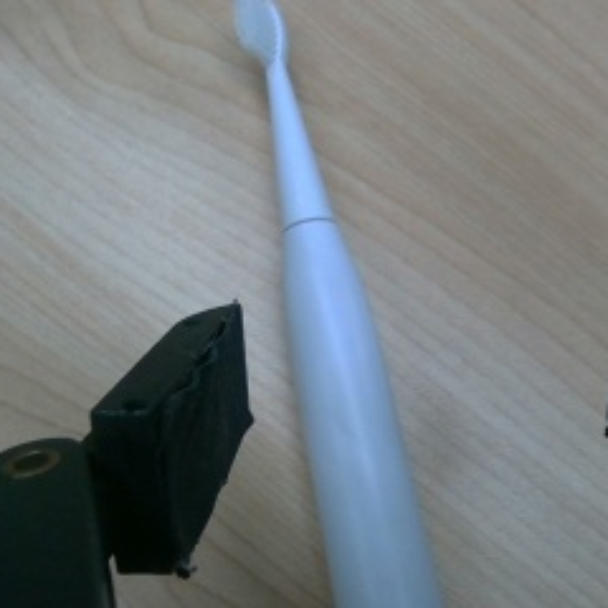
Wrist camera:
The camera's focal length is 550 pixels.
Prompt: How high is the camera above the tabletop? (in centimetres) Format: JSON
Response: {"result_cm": 15.8}

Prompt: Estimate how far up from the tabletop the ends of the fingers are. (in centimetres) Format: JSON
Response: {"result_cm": 5.1}

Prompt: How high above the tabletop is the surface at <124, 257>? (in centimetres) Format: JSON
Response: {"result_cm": 0.0}

